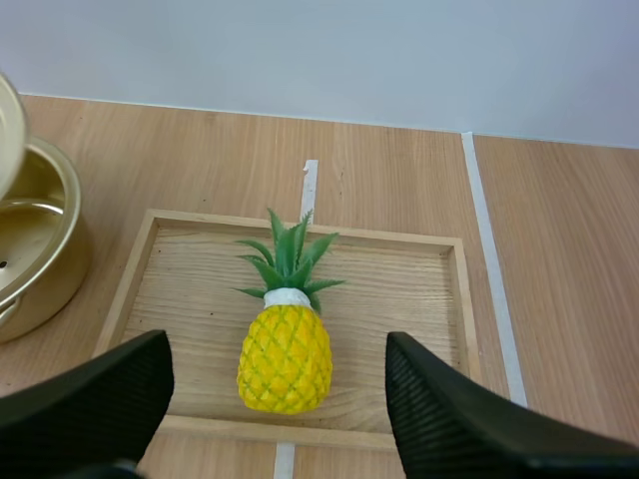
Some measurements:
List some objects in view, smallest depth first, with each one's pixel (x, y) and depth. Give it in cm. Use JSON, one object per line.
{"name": "yellow toy pineapple", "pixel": [286, 366], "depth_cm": 21.5}
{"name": "round pot lid", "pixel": [13, 129], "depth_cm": 23.1}
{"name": "wooden tray", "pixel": [183, 270], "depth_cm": 30.4}
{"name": "gold metal pot", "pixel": [44, 241], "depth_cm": 31.0}

